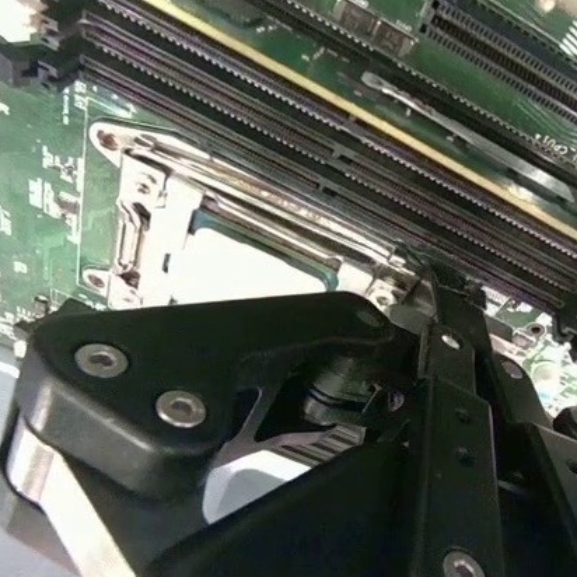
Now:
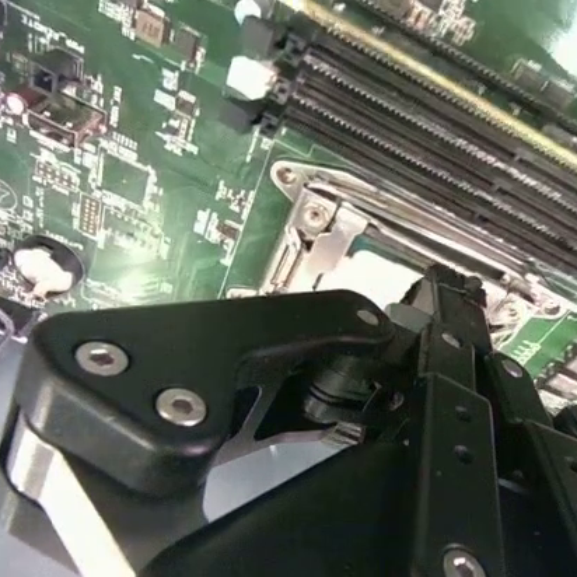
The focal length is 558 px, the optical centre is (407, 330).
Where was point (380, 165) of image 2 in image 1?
[202, 128]
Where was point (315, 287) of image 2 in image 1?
[167, 269]
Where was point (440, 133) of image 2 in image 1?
[263, 89]
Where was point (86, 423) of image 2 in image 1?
on the gripper
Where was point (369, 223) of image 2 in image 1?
[204, 195]
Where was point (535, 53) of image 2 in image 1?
out of view
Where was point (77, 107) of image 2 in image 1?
out of view
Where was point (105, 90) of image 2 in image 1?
out of view
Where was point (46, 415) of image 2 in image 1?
on the gripper
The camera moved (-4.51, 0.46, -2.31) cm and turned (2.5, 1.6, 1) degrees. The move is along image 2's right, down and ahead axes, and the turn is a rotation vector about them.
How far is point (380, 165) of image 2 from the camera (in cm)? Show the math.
Match in image 1: (202, 128)
Lens distortion: small
Without the rotation = (202, 128) rotated by (-2.5, -1.6, -1) degrees = (184, 157)
Shift in x = 184 - 380 = -196 px
Pixels from centre = 184 - 407 = -223 px
Depth = (focal length * move right - pixels from centre * move ahead) / shift = (558 * (-4.51) - (-223) * (-2.31)) / (-196) = (-2516.58 - 515.13) / (-196) = -3031.71 / (-196) = 15.5 cm
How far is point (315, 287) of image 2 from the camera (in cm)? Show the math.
Match in image 1: (167, 269)
Lens distortion: small
Without the rotation = (167, 269) rotated by (-2.5, -1.6, -1) degrees = (148, 297)
Shift in x = 148 - 315 = -167 px
Pixels from centre = 148 - 407 = -259 px
Depth = (focal length * move right - pixels from centre * move ahead) / shift = (558 * (-4.51) - (-259) * (-2.31)) / (-167) = (-2516.58 - 598.29) / (-167) = -3114.87 / (-167) = 18.7 cm
